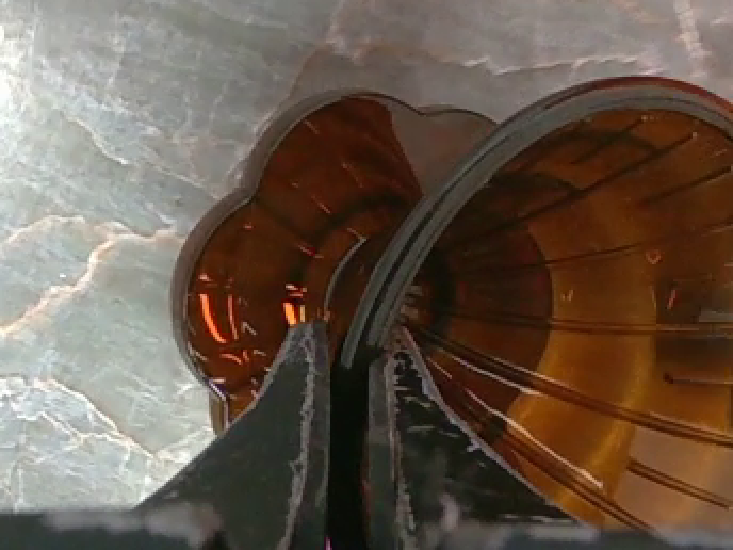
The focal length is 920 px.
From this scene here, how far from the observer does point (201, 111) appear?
9.15 inches

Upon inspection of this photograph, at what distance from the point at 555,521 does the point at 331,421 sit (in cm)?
3.3

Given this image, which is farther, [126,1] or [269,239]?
[126,1]

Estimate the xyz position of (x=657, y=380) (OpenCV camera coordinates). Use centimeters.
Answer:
(5.8, 2.1, 18.5)

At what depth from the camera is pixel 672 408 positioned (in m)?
0.183

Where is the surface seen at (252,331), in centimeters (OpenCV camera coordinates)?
(-2.1, 1.0, 17.2)

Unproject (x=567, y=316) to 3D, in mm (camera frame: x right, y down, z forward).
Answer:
(41, 8, 190)

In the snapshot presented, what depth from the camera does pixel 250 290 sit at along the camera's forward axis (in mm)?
173

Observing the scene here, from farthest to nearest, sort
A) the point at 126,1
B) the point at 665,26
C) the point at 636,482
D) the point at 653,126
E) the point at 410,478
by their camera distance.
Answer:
the point at 665,26 → the point at 126,1 → the point at 636,482 → the point at 653,126 → the point at 410,478

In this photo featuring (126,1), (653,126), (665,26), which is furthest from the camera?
(665,26)

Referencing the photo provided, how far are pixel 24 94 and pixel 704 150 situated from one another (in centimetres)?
15.6

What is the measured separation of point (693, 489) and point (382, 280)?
0.090 m

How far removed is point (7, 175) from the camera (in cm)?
22.3

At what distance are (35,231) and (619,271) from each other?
0.140 m

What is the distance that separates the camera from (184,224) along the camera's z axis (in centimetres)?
23.6

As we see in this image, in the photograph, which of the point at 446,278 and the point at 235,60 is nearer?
the point at 446,278

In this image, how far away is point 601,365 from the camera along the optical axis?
18.8 centimetres

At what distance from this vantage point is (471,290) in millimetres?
193

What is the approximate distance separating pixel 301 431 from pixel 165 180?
147mm

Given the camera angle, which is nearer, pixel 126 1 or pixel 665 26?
pixel 126 1

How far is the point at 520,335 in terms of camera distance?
0.192m

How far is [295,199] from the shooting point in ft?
0.561
